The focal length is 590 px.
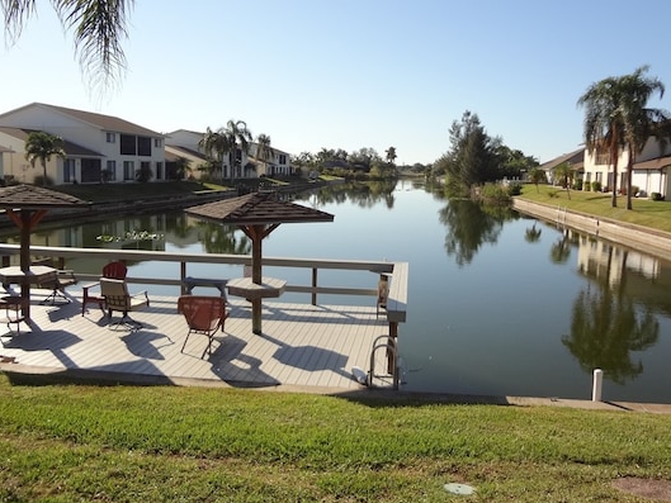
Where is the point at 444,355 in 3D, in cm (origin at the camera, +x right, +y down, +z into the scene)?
(202, 192, 1082)

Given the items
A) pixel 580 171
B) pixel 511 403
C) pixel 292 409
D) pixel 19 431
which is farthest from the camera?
pixel 580 171

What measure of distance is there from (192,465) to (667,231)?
30120mm

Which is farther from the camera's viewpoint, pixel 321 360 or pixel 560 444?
pixel 321 360

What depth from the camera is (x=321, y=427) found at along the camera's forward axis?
16.2ft

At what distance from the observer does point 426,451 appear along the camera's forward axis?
14.6 ft

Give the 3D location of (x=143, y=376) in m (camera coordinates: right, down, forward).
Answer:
(-2.25, 1.47, 6.94)

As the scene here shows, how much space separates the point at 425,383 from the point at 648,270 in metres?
17.1

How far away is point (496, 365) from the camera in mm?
10426

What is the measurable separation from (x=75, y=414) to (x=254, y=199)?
4734 millimetres

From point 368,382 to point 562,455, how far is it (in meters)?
2.90

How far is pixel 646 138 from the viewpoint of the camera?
37924mm

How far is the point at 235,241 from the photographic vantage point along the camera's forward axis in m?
30.5

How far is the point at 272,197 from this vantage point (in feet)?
30.8

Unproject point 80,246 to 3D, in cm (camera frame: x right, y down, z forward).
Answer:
(-1122, -23, 2605)

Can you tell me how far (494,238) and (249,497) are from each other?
1210 inches

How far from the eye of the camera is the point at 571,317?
1480 centimetres

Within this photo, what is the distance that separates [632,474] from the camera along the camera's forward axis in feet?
13.8

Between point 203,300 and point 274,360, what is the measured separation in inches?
48.9

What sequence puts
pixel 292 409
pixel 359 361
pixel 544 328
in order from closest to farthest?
pixel 292 409
pixel 359 361
pixel 544 328

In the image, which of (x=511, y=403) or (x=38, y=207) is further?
(x=38, y=207)

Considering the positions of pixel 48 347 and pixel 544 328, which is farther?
pixel 544 328

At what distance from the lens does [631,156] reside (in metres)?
38.1
